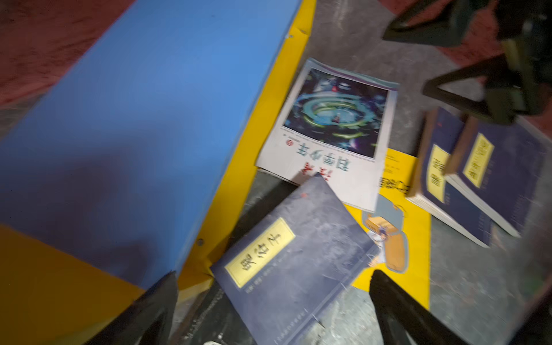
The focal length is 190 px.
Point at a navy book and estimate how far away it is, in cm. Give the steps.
Pixel: (286, 270)
Edges: (240, 315), (351, 216)
Apparent size = sqrt((351 - 240)^2 + (315 - 216)^2) = 149 px
Real size ≈ 18.4 cm
Distance = focal length * real size / apparent size = 190 * 18.4 / 149 = 23.5 cm
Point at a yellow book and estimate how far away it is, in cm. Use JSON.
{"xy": [397, 226], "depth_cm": 28.3}
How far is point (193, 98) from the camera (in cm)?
18.6
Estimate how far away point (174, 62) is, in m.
0.199
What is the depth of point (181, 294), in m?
0.181
